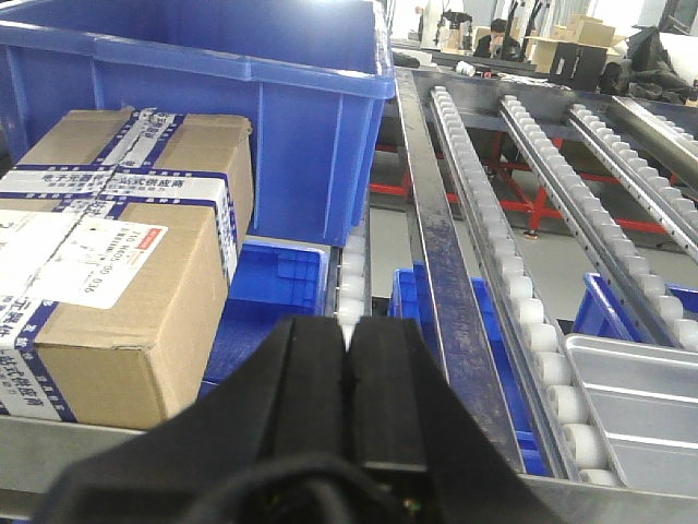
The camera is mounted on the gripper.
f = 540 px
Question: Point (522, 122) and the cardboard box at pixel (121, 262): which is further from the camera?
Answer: point (522, 122)

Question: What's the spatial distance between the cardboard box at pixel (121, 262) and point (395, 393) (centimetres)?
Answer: 24.7

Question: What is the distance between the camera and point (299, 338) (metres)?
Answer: 0.108

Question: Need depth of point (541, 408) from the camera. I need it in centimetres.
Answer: 41.3

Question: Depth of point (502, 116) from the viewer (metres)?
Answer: 1.115

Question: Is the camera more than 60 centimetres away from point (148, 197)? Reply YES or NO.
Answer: NO.

